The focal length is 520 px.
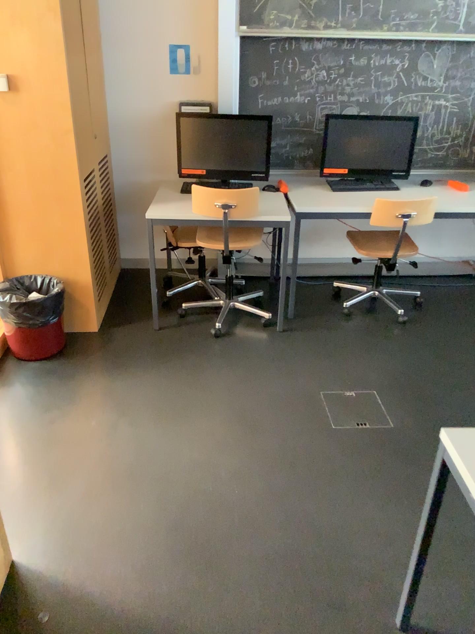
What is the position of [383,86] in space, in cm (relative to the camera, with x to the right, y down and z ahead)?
(98, -149, 351)

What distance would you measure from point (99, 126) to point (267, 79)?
115 cm

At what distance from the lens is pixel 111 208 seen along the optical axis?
11.5 ft

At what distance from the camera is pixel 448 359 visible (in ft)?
9.75

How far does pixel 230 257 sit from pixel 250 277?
274mm

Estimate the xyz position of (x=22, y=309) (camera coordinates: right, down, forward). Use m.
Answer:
(-1.12, 0.00, 2.74)

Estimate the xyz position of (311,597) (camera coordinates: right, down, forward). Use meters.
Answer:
(0.24, 0.90, 1.65)

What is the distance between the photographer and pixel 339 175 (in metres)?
3.48

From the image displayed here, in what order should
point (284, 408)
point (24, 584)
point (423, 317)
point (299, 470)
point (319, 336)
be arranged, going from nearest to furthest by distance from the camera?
point (24, 584)
point (299, 470)
point (284, 408)
point (319, 336)
point (423, 317)

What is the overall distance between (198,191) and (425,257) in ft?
6.90

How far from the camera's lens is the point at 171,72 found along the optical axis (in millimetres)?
3518

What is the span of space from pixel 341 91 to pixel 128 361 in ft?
7.40

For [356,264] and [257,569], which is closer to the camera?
[257,569]

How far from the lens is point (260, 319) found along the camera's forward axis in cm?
330

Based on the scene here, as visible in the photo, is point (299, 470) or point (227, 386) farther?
point (227, 386)

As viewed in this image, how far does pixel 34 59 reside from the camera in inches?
99.1

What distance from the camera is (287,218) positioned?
2.94m

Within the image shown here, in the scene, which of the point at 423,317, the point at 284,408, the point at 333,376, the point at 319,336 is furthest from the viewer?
the point at 423,317

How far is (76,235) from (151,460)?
52.9 inches

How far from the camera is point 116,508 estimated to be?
195 cm

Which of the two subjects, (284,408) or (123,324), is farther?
(123,324)

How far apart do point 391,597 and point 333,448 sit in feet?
2.27

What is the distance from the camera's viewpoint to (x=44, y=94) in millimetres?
2586
